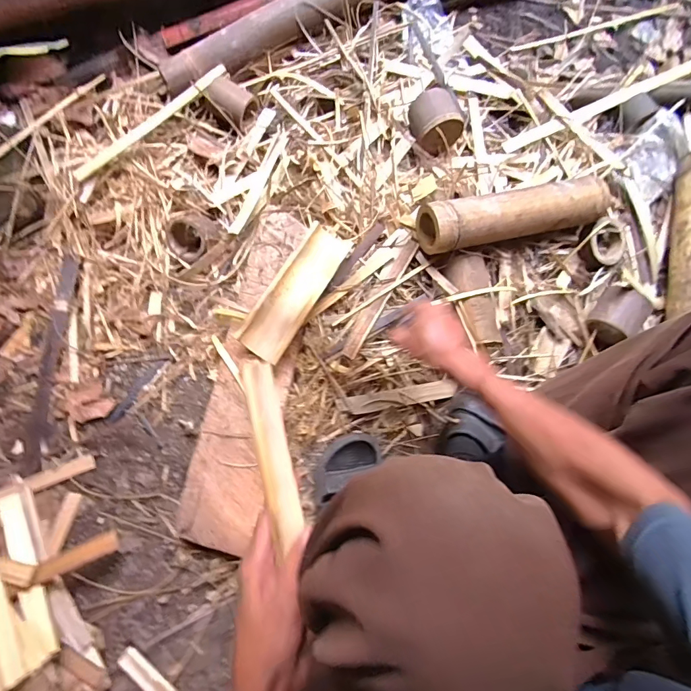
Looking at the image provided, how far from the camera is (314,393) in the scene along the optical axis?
0.657 meters

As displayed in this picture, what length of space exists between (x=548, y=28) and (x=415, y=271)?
0.684m

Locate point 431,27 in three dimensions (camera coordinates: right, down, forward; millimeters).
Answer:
(180, -665, 849)

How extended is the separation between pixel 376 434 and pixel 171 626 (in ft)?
1.387

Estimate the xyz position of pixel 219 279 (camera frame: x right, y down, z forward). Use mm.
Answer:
(-225, -117, 725)

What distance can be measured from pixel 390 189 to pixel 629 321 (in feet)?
1.526

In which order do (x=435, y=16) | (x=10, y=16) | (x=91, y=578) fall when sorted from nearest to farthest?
1. (x=91, y=578)
2. (x=10, y=16)
3. (x=435, y=16)

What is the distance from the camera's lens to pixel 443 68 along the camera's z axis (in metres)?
0.787

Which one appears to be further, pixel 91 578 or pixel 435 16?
pixel 435 16

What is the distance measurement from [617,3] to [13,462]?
1507 mm

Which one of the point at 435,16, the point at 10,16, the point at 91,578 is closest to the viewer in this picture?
the point at 91,578

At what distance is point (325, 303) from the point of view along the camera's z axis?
0.665 meters

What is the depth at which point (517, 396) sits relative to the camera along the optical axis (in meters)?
0.438

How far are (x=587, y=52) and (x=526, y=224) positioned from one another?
20.95 inches

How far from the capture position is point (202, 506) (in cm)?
60.3

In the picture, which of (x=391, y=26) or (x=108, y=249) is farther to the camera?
(x=391, y=26)

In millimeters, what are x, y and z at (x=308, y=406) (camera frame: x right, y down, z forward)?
(-61, 99, 660)

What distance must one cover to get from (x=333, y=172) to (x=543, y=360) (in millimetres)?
501

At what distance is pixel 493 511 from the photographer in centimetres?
16.4

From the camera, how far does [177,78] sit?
77.9 cm

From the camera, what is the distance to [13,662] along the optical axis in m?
0.526

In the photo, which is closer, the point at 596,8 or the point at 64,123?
the point at 64,123

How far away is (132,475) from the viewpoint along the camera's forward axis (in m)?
0.662
